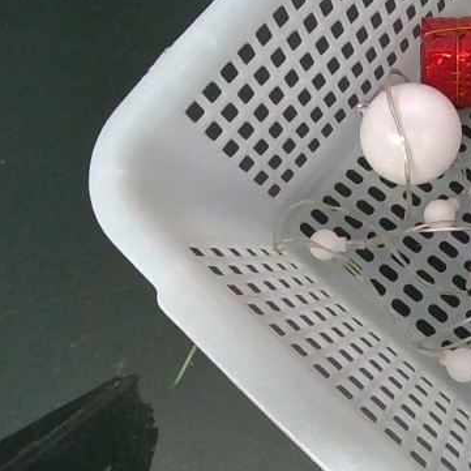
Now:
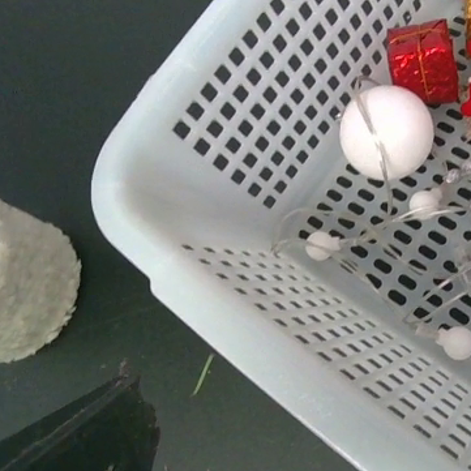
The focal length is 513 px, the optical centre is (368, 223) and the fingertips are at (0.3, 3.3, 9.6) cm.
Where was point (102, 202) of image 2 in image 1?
[102, 192]
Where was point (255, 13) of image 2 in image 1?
out of view
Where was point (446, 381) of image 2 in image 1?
[448, 405]
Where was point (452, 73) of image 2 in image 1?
out of view
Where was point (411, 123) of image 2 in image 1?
[440, 128]
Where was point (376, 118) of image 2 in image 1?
[405, 119]
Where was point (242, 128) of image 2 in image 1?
[257, 113]
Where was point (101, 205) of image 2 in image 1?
[100, 194]
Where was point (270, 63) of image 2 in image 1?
[297, 44]
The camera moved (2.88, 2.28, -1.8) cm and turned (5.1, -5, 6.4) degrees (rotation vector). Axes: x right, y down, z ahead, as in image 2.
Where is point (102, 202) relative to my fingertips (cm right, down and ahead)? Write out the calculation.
Match in image 1: (102, 192)
Lens distortion: small
Corrected for the turn = (102, 192) rotated by (-5.1, 5, -6.4) degrees = (157, 264)
Shift in y = 264 - 202 = 62 px
Pixels from centre = 264 - 223 = 41 px
Depth = (focal length × move down - pixels from centre × move ahead) / shift = (513 × 2.28 - 41 × (-1.8)) / 62 = (1169.64 - (-73.8)) / 62 = 1243.44 / 62 = 20.1 cm
Right of the camera = (x - centre x) × depth / focal length = (102 - 368) × 20.1 / 513 = -10.4 cm
Down from the camera = (y - centre y) × depth / focal length = (202 - 223) × 20.1 / 513 = -0.8 cm
Offset = (right, down, depth) - fingertips = (-10.4, -0.8, 20.1) - (0.3, 3.3, 9.6) = (-10.7, -4.1, 10.5) cm
Between the fingers? no
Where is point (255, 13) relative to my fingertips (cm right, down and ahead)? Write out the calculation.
Match in image 1: out of view, so can't triangulate
Depth ≈ 22.9 cm
Right of the camera = (x - centre x) × depth / focal length = (255 - 368) × 22.9 / 513 = -5.0 cm
Down from the camera = (y - centre y) × depth / focal length = (13 - 223) × 22.9 / 513 = -9.4 cm
Offset = (right, down, depth) - fingertips = (-5.0, -9.4, 22.9) - (0.3, 3.3, 9.6) = (-5.3, -12.7, 13.3) cm
Between the fingers? no
